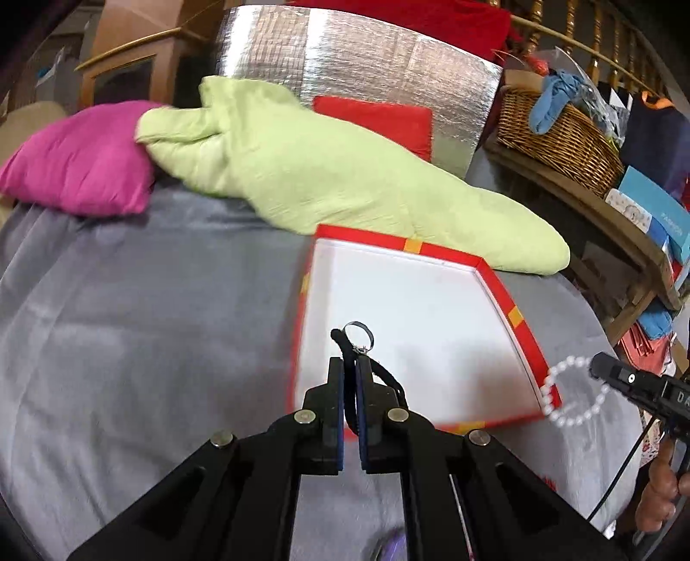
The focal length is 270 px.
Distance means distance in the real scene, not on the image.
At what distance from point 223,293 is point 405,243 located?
25.1cm

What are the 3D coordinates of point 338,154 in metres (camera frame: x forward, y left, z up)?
(0.327, 0.008, 0.194)

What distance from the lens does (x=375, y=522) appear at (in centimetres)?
12.9

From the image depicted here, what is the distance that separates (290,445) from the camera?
0.07 meters

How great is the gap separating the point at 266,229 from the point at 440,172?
303 mm

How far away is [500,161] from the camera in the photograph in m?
0.78

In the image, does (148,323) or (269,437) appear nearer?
(269,437)

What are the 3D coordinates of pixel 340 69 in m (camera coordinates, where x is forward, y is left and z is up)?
(0.641, 0.013, 0.754)

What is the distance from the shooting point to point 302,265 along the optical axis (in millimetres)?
327

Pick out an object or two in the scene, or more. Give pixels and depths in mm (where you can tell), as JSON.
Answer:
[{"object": "wicker basket", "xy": [556, 134]}, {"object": "magenta cushion", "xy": [82, 160]}, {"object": "lime green pillow", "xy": [328, 173], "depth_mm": 332}, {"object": "silver foil panel", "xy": [367, 74], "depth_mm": 658}, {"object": "white floor", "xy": [431, 323], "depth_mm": 280}, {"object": "silver ring", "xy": [359, 335]}]

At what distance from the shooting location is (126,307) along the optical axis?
0.701ft

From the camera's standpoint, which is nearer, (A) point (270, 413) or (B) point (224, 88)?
(A) point (270, 413)

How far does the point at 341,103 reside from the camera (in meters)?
0.70

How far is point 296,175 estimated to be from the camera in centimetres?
32.3

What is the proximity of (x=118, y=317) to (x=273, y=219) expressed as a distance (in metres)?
0.25

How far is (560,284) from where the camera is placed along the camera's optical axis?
47.0 cm

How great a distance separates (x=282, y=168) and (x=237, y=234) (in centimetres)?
11.7
